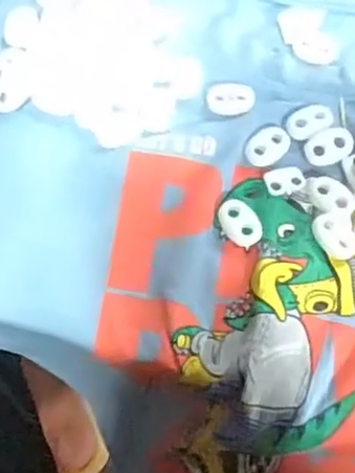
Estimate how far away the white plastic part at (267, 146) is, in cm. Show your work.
Opposite edges: (249, 163), (284, 129)
True span ≈ 2.2 cm
Span in pixels = sqrt((284 - 249)^2 + (163 - 129)^2) = 49 px
Focal length ≈ 620 px
Distance from the camera = focal length * true span / span in pixels = 620 * 2.2 / 49 = 27.8 cm
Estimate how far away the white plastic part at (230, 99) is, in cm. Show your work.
Opposite edges: (205, 99), (255, 99)
True span ≈ 2.3 cm
Span in pixels = 255 - 205 = 50 px
Distance from the camera = focal length * true span / span in pixels = 620 * 2.3 / 50 = 28.5 cm
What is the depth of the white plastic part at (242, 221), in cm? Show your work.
Opposite edges: (220, 205), (257, 242)
True span ≈ 2.3 cm
Span in pixels = sqrt((257 - 220)^2 + (242 - 205)^2) = 52 px
Distance from the camera = focal length * true span / span in pixels = 620 * 2.3 / 52 = 27.4 cm
